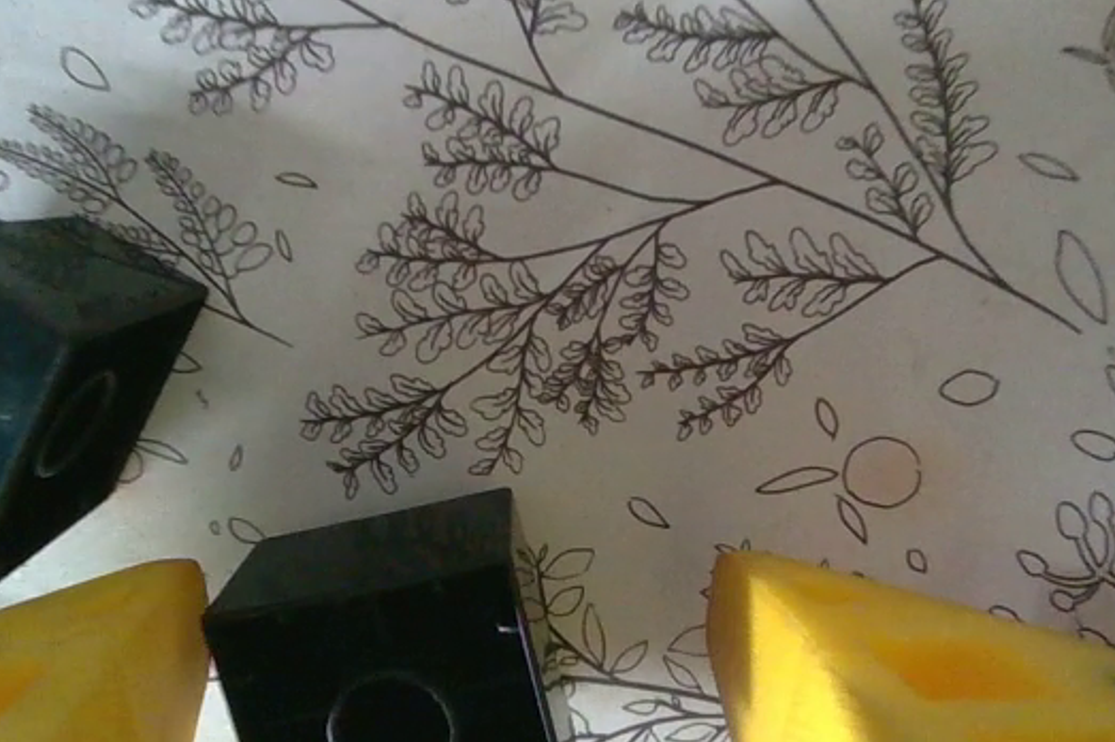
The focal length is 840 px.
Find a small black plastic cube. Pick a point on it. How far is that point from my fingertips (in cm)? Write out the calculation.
Where the fingertips would meet: at (460, 597), depth ≈ 9.3 cm
Small black plastic cube: at (369, 642), depth ≈ 8.2 cm
Ahead = object depth − fingertip depth = 8.2 − 9.3 = -1.1 cm
Right of the fingertips ≈ -0.9 cm
Down from the fingertips ≈ 0.0 cm
Total distance = √(ahead² + right² + down²) = √((-1.1)² + (-0.9)² + 0.0²) = 1.4 cm
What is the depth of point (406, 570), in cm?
8.4
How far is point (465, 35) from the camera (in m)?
0.10
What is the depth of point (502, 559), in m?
0.08
